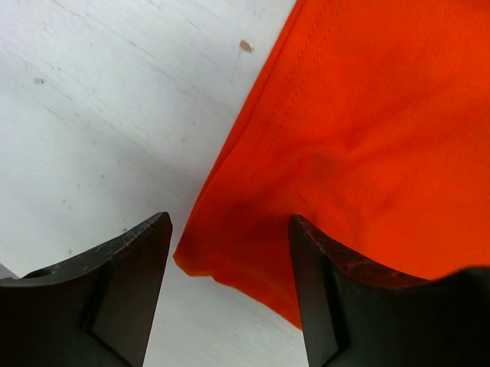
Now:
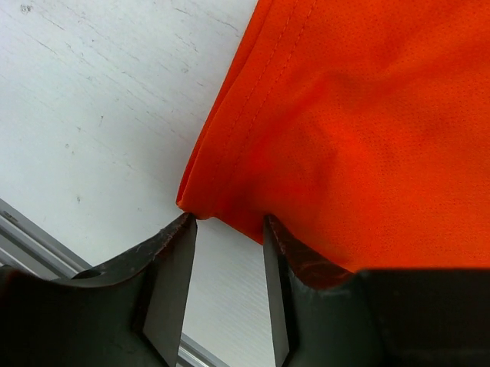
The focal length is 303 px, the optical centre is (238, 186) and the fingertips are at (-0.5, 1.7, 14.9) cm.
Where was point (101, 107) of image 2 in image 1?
[102, 167]
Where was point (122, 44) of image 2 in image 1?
[128, 115]
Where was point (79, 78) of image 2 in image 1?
[84, 141]
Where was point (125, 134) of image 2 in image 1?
[123, 192]
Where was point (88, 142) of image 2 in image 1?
[85, 198]
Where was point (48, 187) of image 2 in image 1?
[39, 240]
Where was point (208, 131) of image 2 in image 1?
[206, 193]
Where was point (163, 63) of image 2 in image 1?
[164, 133]
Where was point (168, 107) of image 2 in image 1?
[167, 170]
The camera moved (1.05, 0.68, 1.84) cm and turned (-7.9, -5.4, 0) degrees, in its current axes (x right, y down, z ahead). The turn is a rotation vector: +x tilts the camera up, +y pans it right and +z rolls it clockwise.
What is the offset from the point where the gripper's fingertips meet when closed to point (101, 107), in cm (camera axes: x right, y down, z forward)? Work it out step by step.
In image 1: (102, 167)
Lens distortion: small
With the camera's turn undone = (102, 167) rotated by (7.9, 5.4, 0) degrees = (133, 126)
Disparity in x = 133 - 101 = 32 px
Pixels from centre = 133 - 238 = -105 px
Depth = (focal length * move right - pixels from centre * move ahead) / disparity = (303 * 1.05 - (-105) * 1.84) / 32 = (318.15 - (-193.2)) / 32 = 511.35 / 32 = 16.0 cm
Right of the camera = (x - centre x) * depth / focal length = (101 - 238) * 16.0 / 303 = -7.2 cm
Down from the camera = (y - centre y) * depth / focal length = (107 - 186) * 16.0 / 303 = -4.2 cm
From the fingertips = (right, down, depth) - fingertips = (-7.2, -4.2, 16.0) - (-0.5, 1.7, 14.9) = (-6.7, -5.9, 1.1) cm
If I closed now, would that point be between the fingertips? no
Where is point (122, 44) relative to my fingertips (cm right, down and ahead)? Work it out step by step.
In image 1: (128, 115)
Lens distortion: small
With the camera's turn undone = (128, 115) rotated by (7.9, 5.4, 0) degrees = (155, 72)
Disparity in x = 155 - 122 = 33 px
Pixels from centre = 155 - 238 = -83 px
Depth = (focal length * move right - pixels from centre * move ahead) / disparity = (303 * 1.05 - (-83) * 1.84) / 33 = (318.15 - (-152.72)) / 33 = 470.87 / 33 = 14.3 cm
Right of the camera = (x - centre x) * depth / focal length = (122 - 238) * 14.3 / 303 = -5.5 cm
Down from the camera = (y - centre y) * depth / focal length = (44 - 186) * 14.3 / 303 = -6.7 cm
From the fingertips = (right, down, depth) - fingertips = (-5.5, -6.7, 14.3) - (-0.5, 1.7, 14.9) = (-5.0, -8.4, -0.6) cm
If I closed now, would that point be between the fingertips? no
